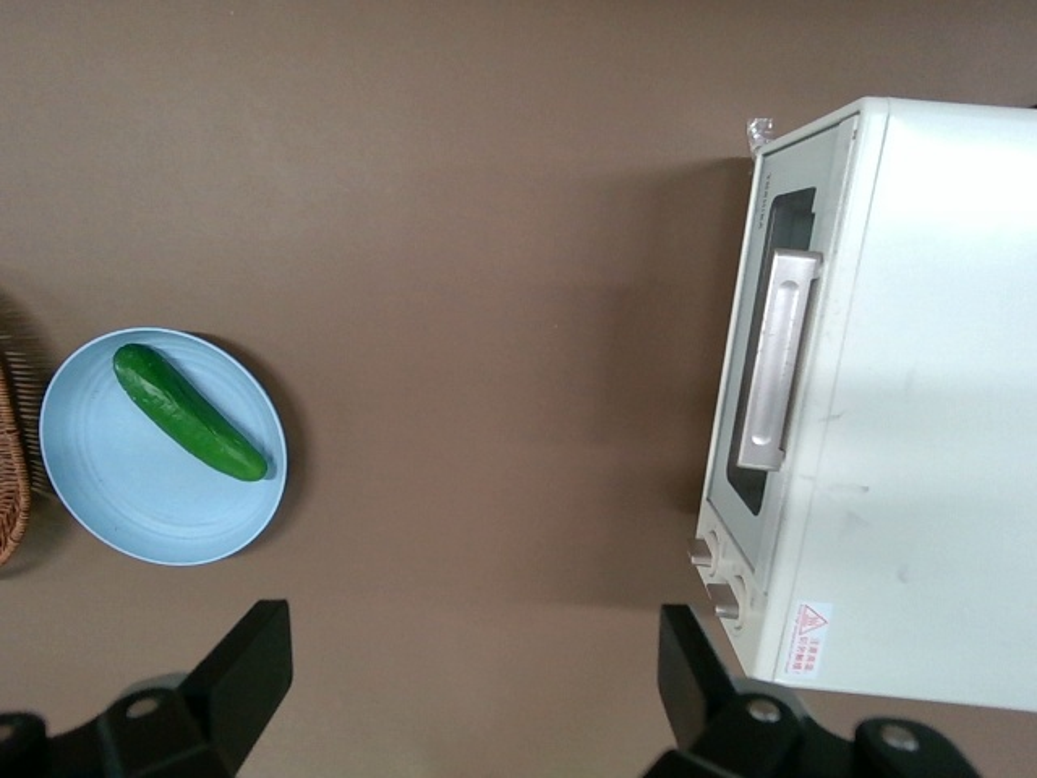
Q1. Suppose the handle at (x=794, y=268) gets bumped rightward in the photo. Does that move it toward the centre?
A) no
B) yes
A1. A

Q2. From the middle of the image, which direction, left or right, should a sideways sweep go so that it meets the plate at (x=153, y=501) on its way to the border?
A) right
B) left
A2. B

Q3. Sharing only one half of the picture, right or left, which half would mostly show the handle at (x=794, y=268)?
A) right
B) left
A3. A

